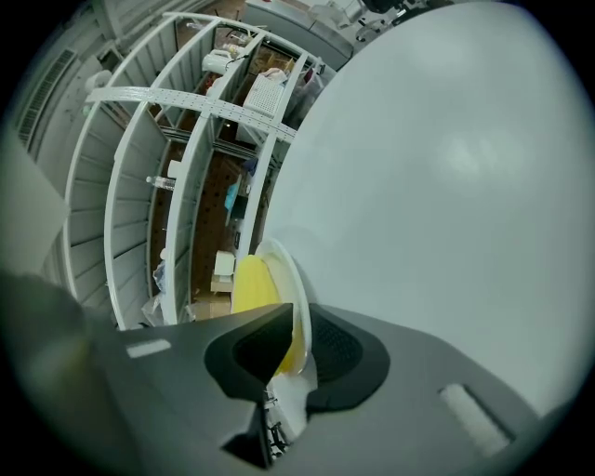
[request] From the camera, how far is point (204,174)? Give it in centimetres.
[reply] I'd estimate 103.9 centimetres.
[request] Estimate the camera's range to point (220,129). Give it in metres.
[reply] Close to 1.001 metres.
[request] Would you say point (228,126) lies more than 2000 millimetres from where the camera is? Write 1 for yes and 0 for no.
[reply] 0
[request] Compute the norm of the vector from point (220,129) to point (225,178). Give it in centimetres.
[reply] Somewhere around 46.0 centimetres.
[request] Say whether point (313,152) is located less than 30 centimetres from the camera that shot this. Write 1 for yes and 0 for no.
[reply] 1
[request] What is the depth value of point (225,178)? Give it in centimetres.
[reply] Around 118.8 centimetres.
